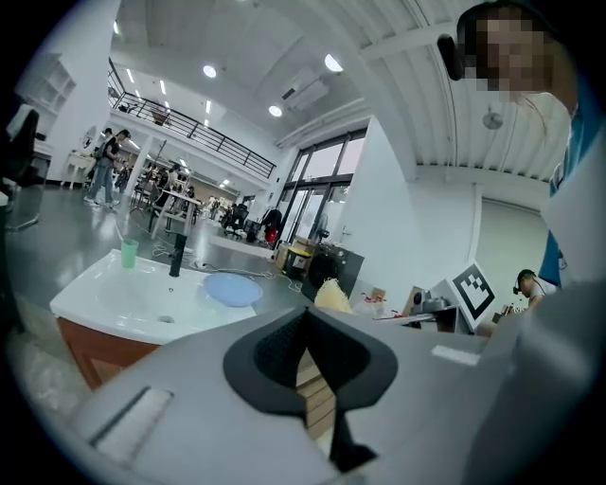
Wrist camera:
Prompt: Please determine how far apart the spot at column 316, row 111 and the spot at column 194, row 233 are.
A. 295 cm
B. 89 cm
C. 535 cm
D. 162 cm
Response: C

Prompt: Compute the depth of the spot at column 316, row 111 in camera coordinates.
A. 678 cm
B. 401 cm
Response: B

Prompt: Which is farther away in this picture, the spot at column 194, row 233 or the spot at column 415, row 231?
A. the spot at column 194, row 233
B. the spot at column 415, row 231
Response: A

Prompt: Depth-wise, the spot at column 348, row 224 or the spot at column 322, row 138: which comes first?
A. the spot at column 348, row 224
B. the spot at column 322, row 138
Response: A

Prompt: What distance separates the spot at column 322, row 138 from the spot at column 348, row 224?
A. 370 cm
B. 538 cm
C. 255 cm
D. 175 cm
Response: A

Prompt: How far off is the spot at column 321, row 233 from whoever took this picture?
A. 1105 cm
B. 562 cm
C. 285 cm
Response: C

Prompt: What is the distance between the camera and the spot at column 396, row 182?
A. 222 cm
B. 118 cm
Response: A

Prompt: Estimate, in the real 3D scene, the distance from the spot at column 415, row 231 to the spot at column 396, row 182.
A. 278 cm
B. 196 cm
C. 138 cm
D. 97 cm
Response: D

